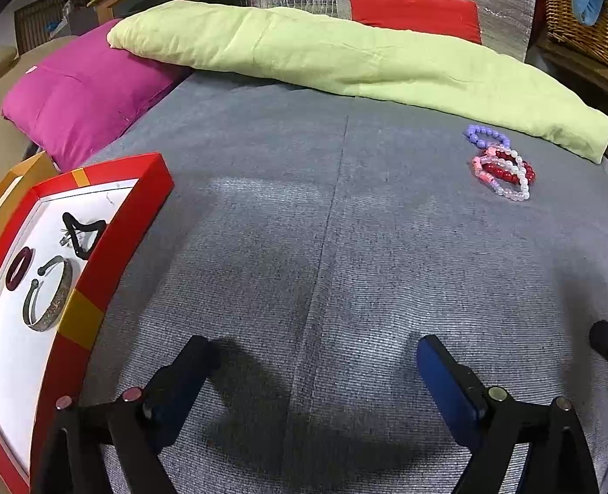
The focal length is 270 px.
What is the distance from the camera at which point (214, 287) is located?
0.13 m

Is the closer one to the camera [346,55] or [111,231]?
[111,231]

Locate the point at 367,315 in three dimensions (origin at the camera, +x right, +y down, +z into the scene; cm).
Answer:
(3.0, 3.2, 11.9)

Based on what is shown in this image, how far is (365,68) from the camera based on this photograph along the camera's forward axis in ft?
0.91

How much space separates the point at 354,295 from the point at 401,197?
0.276 ft

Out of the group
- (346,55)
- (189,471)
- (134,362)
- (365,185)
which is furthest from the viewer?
(346,55)

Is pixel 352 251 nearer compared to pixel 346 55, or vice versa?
pixel 352 251

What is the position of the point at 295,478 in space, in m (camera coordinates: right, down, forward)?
(-0.004, 0.087, 0.074)

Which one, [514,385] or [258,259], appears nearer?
[514,385]

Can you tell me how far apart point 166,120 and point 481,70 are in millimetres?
462

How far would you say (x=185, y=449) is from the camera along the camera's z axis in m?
0.08

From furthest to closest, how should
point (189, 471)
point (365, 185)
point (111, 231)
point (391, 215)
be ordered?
point (365, 185) > point (391, 215) > point (111, 231) > point (189, 471)

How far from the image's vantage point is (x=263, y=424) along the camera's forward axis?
90 mm

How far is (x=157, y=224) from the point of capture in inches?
6.61

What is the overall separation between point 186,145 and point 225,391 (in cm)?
23.4

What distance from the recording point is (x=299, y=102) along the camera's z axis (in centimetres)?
29.3

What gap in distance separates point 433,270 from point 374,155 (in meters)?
0.12

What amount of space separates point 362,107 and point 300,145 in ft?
0.38

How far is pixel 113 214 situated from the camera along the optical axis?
0.17m

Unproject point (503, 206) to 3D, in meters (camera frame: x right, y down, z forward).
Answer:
(0.152, -0.034, 0.164)

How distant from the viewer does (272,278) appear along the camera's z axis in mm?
136

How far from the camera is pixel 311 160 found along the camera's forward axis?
20.6 centimetres

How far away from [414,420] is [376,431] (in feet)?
0.05
